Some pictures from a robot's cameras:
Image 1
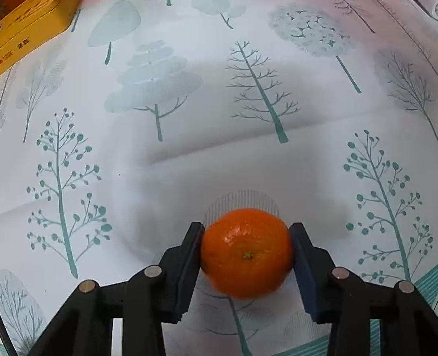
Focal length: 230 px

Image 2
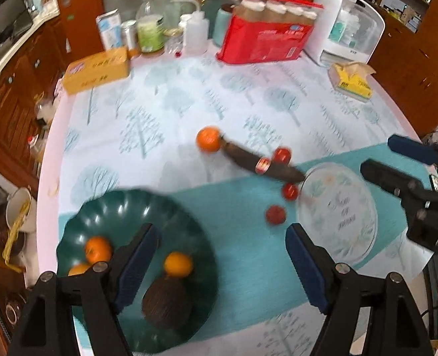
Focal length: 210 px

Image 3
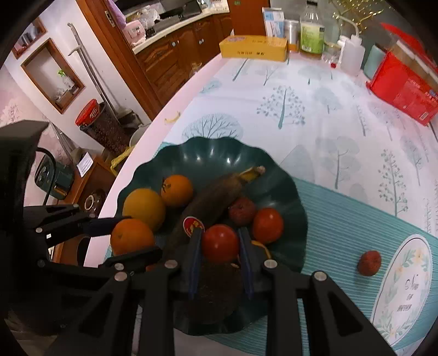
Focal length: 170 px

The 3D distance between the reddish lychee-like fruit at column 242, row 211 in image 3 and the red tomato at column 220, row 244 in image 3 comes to 65 mm.
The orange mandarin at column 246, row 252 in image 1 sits 92 mm from the camera.
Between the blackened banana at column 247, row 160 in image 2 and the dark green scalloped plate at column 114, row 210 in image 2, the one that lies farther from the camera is the blackened banana.
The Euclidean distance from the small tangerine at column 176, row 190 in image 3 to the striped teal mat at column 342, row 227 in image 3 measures 205 mm.
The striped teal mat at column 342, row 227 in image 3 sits 162 mm from the camera.
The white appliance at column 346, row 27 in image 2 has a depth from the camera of 456 mm.
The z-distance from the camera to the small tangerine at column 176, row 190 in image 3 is 182 mm.
